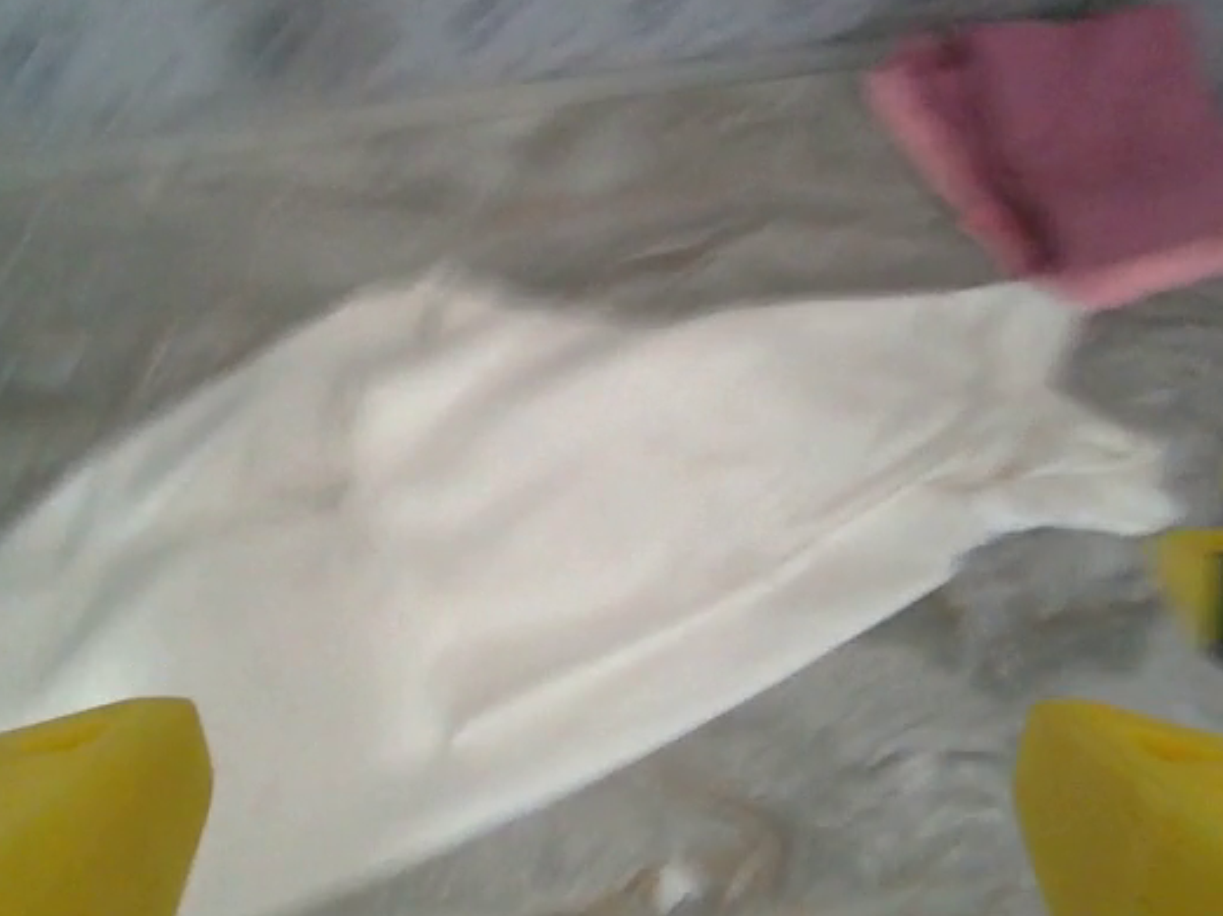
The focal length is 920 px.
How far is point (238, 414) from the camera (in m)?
0.424
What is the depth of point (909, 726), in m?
0.445
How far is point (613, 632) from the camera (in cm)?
42.1
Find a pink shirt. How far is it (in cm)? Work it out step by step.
Location: (1078, 146)
Endpoints: (1028, 21), (1111, 305)
Span in the image = √((1111 - 1028)² + (305 - 21)²) = 296 px
True span ≈ 20.2 cm
Depth = focal length × true span / span in the image = 920 × 20.2 / 296 = 62.8 cm
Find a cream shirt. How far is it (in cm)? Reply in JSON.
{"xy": [538, 522], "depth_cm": 43.1}
